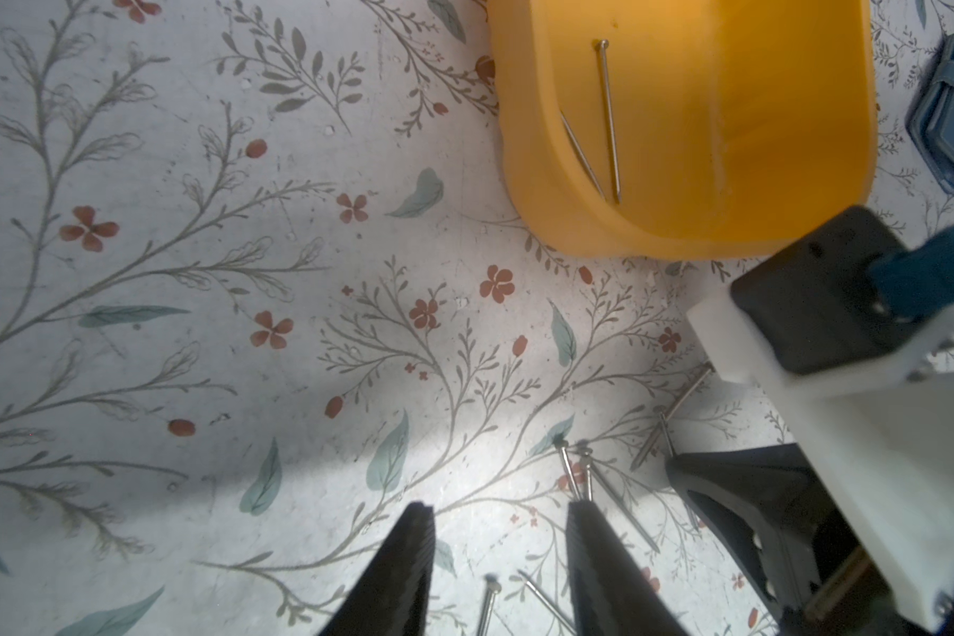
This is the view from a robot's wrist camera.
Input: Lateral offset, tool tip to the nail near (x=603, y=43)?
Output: right: 55mm
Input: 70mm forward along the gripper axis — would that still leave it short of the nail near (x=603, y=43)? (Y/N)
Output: Y
